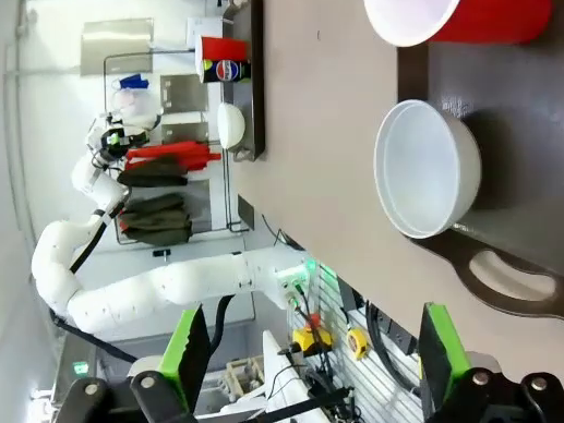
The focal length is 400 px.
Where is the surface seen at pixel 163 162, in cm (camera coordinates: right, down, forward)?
(-123.4, -49.6, 396.1)

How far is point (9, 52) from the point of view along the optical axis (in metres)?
2.81

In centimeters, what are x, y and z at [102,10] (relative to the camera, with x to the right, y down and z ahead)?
(-179.3, -194.5, 326.0)

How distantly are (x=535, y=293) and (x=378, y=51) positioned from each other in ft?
1.00

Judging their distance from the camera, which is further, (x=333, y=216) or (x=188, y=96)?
(x=188, y=96)

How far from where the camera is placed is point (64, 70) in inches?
130.26

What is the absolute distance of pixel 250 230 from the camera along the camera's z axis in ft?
14.03

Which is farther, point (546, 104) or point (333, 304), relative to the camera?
point (333, 304)

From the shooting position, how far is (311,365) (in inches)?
39.21

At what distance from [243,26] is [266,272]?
0.61 metres

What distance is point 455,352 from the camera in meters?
0.10

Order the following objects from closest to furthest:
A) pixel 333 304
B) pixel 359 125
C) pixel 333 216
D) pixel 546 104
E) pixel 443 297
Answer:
pixel 546 104
pixel 443 297
pixel 359 125
pixel 333 216
pixel 333 304

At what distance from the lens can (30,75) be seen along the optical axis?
125.25 inches

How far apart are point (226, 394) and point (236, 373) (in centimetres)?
26.4

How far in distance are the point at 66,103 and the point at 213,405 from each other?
3.21 meters

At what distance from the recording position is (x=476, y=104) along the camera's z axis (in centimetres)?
29.0

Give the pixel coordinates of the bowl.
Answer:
(426, 167)

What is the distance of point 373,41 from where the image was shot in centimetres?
41.8
